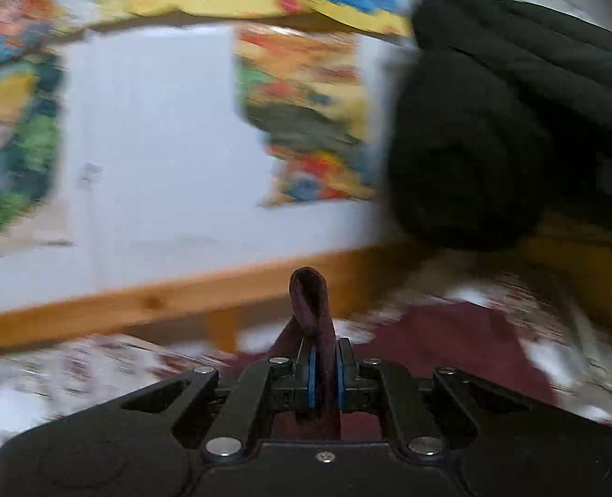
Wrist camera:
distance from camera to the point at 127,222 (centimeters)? 53.8 cm
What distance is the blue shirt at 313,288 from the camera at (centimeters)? Can't see any blue shirt
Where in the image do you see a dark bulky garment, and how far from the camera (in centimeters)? 529,129, 34.1 cm
